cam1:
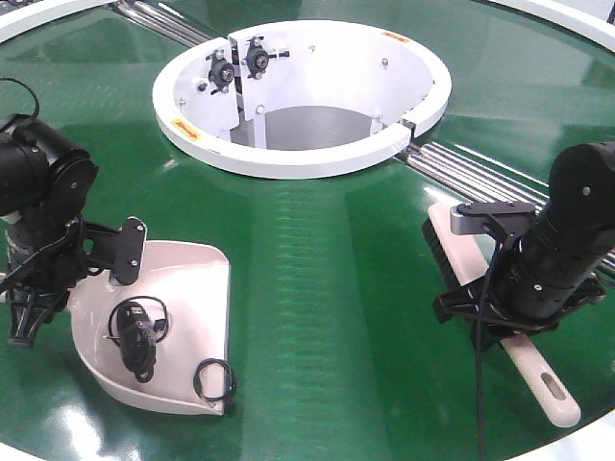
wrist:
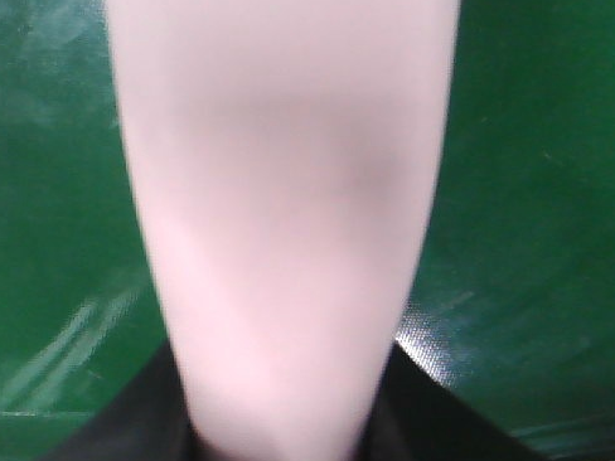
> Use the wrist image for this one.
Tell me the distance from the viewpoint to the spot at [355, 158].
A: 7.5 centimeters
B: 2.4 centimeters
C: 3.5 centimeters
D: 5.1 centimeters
A
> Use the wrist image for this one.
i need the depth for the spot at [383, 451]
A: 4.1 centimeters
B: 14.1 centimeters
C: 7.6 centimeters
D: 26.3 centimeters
C
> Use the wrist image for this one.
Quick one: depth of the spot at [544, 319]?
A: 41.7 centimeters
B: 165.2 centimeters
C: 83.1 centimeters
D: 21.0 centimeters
D
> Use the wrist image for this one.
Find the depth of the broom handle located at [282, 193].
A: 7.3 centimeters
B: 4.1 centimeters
A
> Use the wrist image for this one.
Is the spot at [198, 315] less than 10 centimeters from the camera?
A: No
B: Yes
B
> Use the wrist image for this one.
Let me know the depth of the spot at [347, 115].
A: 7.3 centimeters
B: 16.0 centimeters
A
